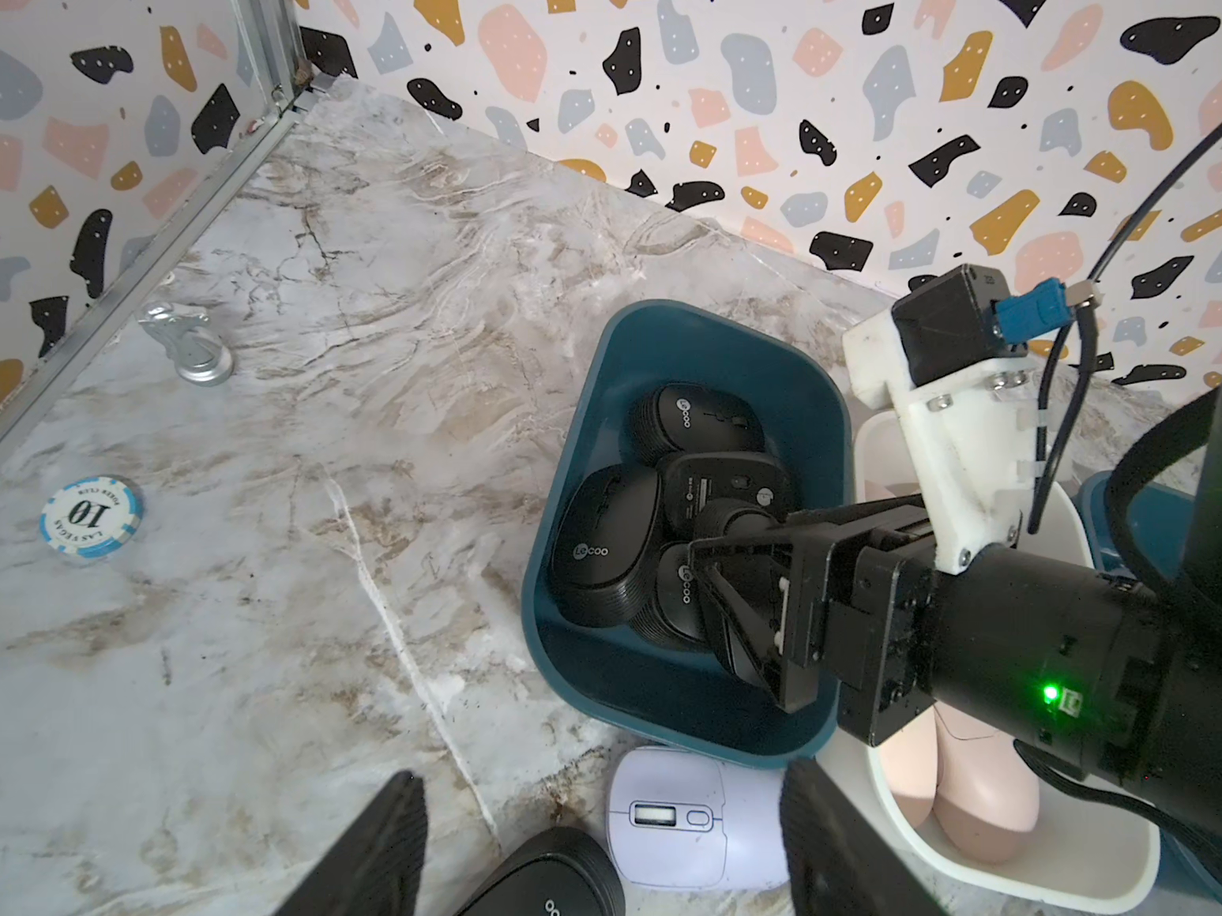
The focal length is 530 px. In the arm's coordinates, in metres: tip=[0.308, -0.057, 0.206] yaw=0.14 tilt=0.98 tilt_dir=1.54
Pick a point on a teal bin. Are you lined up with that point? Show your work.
Teal bin: pixel (669, 696)
Spot straight below the gripper: (500, 796)
Error right in the image ~ 0.088 m
Error up in the image ~ 0.045 m
Image right, in the arm's axes = (cos(yaw), sin(yaw)) = (cos(0.14), sin(0.14)) = (0.990, 0.140)
Image up, in the arm's axes = (-sin(yaw), cos(yaw)) = (-0.140, 0.990)
Move = error right * image right + error up * image up = 0.088 * (0.990, 0.140) + 0.045 * (-0.140, 0.990) = (0.081, 0.057) m
New position = tip + move = (0.308, -0.057) + (0.081, 0.057) = (0.389, 0.000) m
Distance to move = sqrt(0.081**2 + 0.057**2) = 0.099 m
Lined up (within 0.02 m)? 0.099 >= 0.02, so no
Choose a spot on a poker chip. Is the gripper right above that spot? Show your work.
Poker chip: pixel (95, 511)
Spot straight below the gripper: (500, 796)
Error right in the image ~ -0.216 m
Error up in the image ~ 0.122 m
Image right, in the arm's axes = (cos(yaw), sin(yaw)) = (cos(0.14), sin(0.14)) = (0.990, 0.140)
Image up, in the arm's axes = (-sin(yaw), cos(yaw)) = (-0.140, 0.990)
Move = error right * image right + error up * image up = -0.216 * (0.990, 0.140) + 0.122 * (-0.140, 0.990) = (-0.231, 0.091) m
New position = tip + move = (0.308, -0.057) + (-0.231, 0.091) = (0.077, 0.034) m
Distance to move = sqrt((-0.231)**2 + 0.091**2) = 0.248 m
Lined up (within 0.02 m)? 0.248 >= 0.02, so no
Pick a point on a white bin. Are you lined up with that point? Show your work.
White bin: pixel (1085, 863)
Spot straight below the gripper: (500, 796)
Error right in the image ~ 0.299 m
Error up in the image ~ -0.031 m
Image right, in the arm's axes = (cos(yaw), sin(yaw)) = (cos(0.14), sin(0.14)) = (0.990, 0.140)
Image up, in the arm's axes = (-sin(yaw), cos(yaw)) = (-0.140, 0.990)
Move = error right * image right + error up * image up = 0.299 * (0.990, 0.140) + (-0.031) * (-0.140, 0.990) = (0.300, 0.011) m
New position = tip + move = (0.308, -0.057) + (0.300, 0.011) = (0.608, -0.046) m
Distance to move = sqrt(0.300**2 + 0.011**2) = 0.300 m
Lined up (within 0.02 m)? 0.300 >= 0.02, so no
